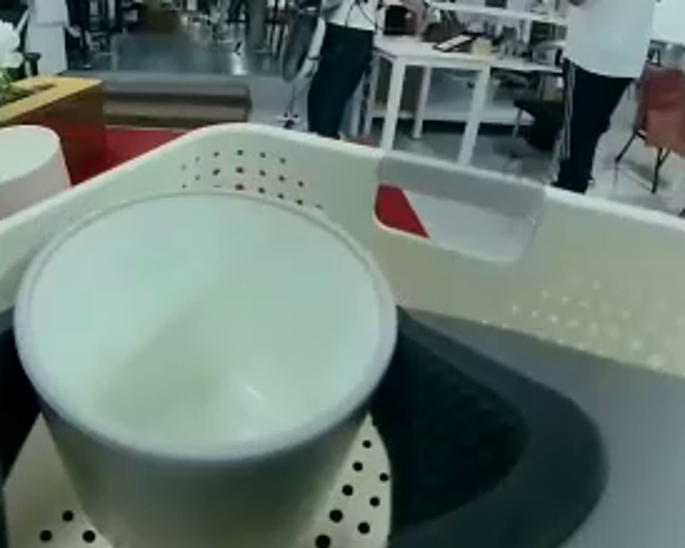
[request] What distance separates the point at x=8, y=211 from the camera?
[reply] Somewhere near 17 cm.
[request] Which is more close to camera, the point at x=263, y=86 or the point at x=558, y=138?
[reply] The point at x=558, y=138 is closer.
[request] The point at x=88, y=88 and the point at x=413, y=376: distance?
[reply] They're about 47 cm apart.
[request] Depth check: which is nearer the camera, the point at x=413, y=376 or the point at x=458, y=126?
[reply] The point at x=413, y=376, I think.
